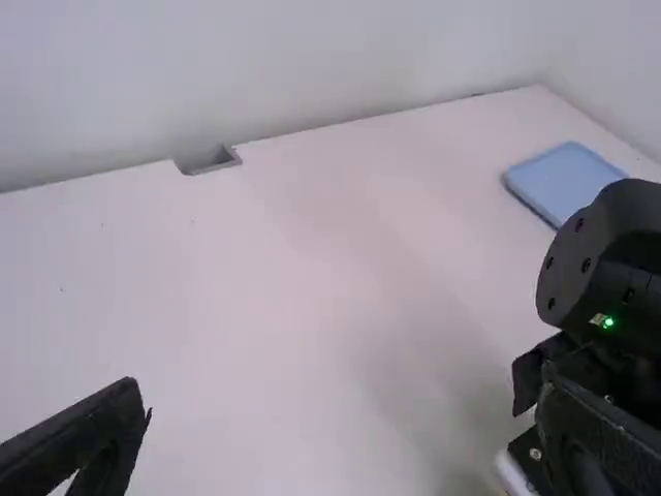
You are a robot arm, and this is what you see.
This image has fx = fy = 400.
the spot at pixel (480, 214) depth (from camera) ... 501 mm.
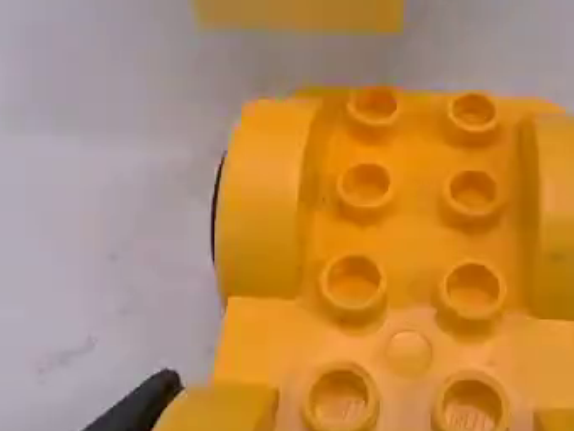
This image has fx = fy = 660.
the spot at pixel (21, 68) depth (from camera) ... 157 mm.
